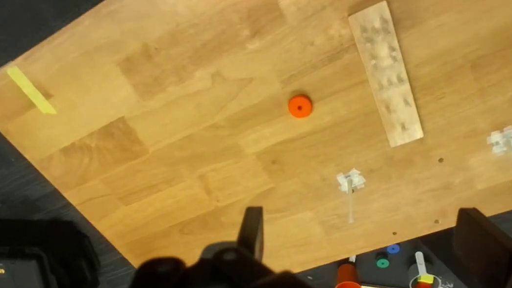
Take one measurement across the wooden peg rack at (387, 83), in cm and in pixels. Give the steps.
True size ~ 5.3 cm
Edge pixels: (369, 80), (405, 68)
Apparent size = sqrt((405 - 369)**2 + (80 - 68)**2) = 38 px
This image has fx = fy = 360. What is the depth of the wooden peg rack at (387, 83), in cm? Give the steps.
Depth = focal length * true size / apparent size = 360 * 5.3 / 38 = 50.2 cm
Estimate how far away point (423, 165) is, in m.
0.618
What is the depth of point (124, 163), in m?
0.662
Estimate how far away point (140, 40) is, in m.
0.537
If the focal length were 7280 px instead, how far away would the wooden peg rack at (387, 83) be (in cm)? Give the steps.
Depth = focal length * true size / apparent size = 7280 * 5.3 / 38 = 1015.4 cm
